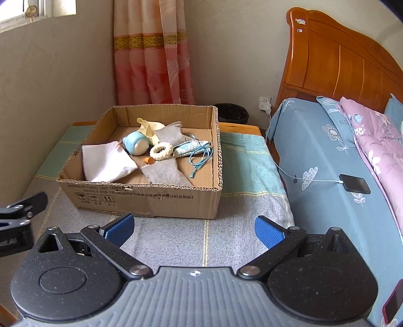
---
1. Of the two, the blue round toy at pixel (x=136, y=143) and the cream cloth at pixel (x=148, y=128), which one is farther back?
Out of the blue round toy at pixel (x=136, y=143) and the cream cloth at pixel (x=148, y=128), the one further from the camera is the cream cloth.
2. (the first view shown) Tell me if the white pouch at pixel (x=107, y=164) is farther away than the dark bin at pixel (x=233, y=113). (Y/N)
N.
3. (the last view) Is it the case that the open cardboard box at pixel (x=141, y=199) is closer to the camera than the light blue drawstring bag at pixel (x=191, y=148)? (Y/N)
Y.
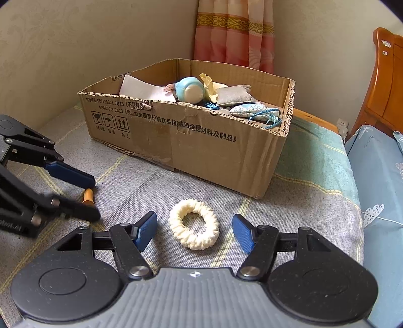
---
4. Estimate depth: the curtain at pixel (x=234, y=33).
Measured from the camera, the curtain at pixel (x=234, y=33) is 600 mm away.
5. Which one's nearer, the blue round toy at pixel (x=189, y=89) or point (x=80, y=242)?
Looking at the blue round toy at pixel (x=189, y=89) and point (x=80, y=242), the camera sits closer to point (x=80, y=242).
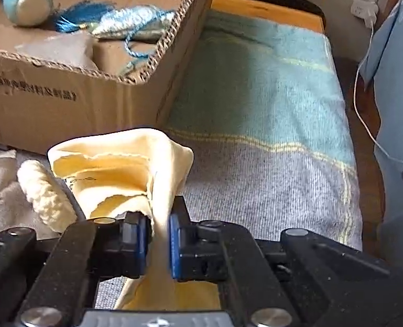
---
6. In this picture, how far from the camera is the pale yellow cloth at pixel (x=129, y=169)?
The pale yellow cloth at pixel (x=129, y=169) sits 142 mm from the camera.
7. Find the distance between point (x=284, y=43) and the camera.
From where the picture was taken, point (x=284, y=43) is about 378 mm away.
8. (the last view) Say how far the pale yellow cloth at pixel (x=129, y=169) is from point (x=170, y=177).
The vector from the pale yellow cloth at pixel (x=129, y=169) to point (x=170, y=177) has a length of 17 mm.
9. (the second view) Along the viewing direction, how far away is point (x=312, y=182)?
The distance between the lens and point (x=312, y=182) is 197 mm.
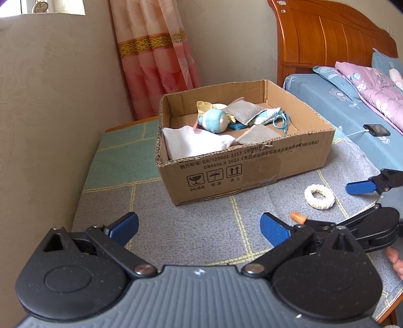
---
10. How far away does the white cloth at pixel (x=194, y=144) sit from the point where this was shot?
In camera coordinates, the white cloth at pixel (x=194, y=144) has a depth of 319 mm.
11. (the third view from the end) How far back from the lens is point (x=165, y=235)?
Point (x=165, y=235) sits 155 mm from the camera.
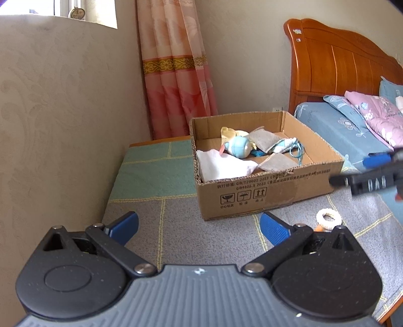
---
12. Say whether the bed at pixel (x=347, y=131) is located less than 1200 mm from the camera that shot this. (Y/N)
Y.
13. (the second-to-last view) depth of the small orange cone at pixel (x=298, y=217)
The camera is separated from the small orange cone at pixel (x=298, y=217) by 209 mm.
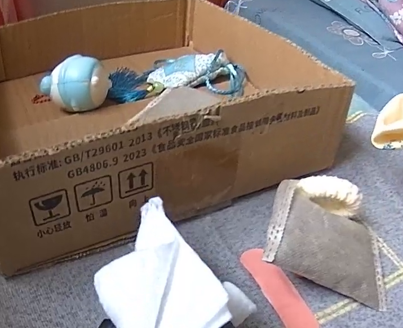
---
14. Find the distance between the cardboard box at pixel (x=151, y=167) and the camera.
The camera sees the cardboard box at pixel (x=151, y=167) at a depth of 226 mm.
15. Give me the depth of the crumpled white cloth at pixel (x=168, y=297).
Relative to the camera, the crumpled white cloth at pixel (x=168, y=297) sits at a depth of 137 mm.
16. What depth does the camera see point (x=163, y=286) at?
The depth of point (x=163, y=286) is 137 mm.
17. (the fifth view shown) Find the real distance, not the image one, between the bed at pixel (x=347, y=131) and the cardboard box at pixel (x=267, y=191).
The distance separating the bed at pixel (x=347, y=131) and the cardboard box at pixel (x=267, y=191) is roughly 860 mm.
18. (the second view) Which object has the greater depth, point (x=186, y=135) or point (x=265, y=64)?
Of point (x=186, y=135) and point (x=265, y=64), the one with the larger depth is point (x=265, y=64).
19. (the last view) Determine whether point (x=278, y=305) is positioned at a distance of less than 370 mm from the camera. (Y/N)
Y.
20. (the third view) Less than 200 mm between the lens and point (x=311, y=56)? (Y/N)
N.
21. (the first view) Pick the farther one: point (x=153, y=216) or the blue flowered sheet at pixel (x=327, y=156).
From the camera's viewpoint, the farther of point (x=153, y=216) and the blue flowered sheet at pixel (x=327, y=156) is the blue flowered sheet at pixel (x=327, y=156).
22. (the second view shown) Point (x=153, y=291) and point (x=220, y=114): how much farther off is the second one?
Taking point (x=153, y=291) as the reference, point (x=220, y=114) is farther away by 94 mm.
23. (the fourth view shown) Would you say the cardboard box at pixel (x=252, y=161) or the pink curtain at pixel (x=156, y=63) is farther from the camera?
Checking the cardboard box at pixel (x=252, y=161) against the pink curtain at pixel (x=156, y=63), the farther from the camera turns out to be the pink curtain.
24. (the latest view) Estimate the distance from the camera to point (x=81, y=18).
From where the picture was taken, point (x=81, y=18) is about 402 mm away.
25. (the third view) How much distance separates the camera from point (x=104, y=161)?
The range from the camera to point (x=104, y=161) is 142 mm.
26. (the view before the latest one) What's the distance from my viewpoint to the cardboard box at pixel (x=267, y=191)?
The camera sees the cardboard box at pixel (x=267, y=191) at a depth of 261 mm.
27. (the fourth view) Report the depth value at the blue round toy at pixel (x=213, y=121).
The image puts the blue round toy at pixel (x=213, y=121) at a depth of 322 mm.
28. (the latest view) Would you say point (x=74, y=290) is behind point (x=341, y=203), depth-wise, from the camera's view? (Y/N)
N.
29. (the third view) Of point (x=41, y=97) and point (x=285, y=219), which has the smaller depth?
Of the two, point (x=41, y=97) and point (x=285, y=219), the one nearest the camera is point (x=41, y=97).
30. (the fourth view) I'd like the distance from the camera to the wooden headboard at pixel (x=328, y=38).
The z-distance from the camera to the wooden headboard at pixel (x=328, y=38) is 836 mm.
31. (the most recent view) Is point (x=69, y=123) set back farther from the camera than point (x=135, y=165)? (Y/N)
Y.
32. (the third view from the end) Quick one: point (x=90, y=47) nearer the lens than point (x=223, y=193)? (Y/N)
N.
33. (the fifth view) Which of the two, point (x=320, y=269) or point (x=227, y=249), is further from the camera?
Out of point (x=320, y=269) and point (x=227, y=249), the one further from the camera is point (x=227, y=249).
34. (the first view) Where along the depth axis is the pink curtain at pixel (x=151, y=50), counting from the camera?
The pink curtain at pixel (x=151, y=50) is at a depth of 669 mm.
